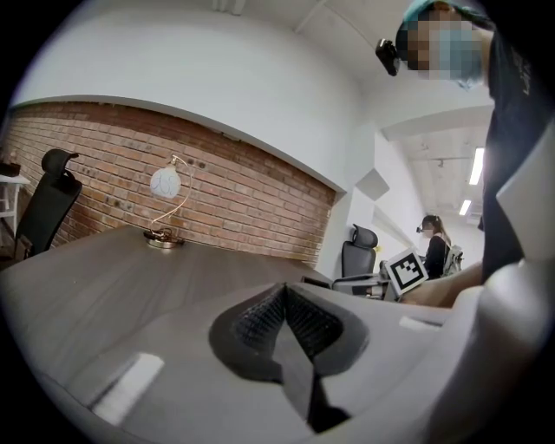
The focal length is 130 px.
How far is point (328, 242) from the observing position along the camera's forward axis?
3.490ft

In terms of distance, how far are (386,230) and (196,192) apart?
257.3cm

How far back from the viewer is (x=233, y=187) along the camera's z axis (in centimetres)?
75.6

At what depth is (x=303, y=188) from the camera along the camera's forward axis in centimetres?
97.2

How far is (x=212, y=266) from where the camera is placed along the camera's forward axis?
48.5cm

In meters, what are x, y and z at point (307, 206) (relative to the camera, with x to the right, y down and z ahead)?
(0.226, -0.104, 1.005)

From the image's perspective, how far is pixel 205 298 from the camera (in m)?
0.294

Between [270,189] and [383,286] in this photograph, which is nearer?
[383,286]

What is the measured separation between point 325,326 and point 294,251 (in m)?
0.956

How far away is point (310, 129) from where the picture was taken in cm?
80.0

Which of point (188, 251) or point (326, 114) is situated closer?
point (188, 251)

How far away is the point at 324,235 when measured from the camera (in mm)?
1117

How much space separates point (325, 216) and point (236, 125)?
945 mm

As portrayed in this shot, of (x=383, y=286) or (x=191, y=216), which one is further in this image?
(x=191, y=216)

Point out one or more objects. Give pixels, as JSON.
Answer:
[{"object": "person", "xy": [431, 244]}]

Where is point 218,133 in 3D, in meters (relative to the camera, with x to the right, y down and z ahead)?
(-0.368, -0.526, 0.671)

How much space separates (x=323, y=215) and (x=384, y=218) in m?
1.120

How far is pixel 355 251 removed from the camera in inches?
34.13
